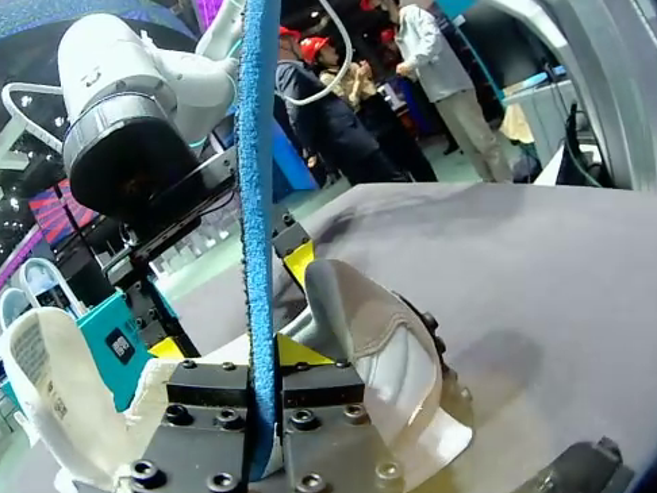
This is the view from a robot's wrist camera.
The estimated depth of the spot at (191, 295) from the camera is 0.80 m.
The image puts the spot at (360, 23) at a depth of 4.23 m.
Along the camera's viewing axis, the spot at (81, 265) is 3.69 m out.
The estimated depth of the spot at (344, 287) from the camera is 0.11 m.
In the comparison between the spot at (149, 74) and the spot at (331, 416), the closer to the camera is the spot at (331, 416).
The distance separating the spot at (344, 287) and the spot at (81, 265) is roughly 5.62 m.
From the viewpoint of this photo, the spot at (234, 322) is 0.44 m away.
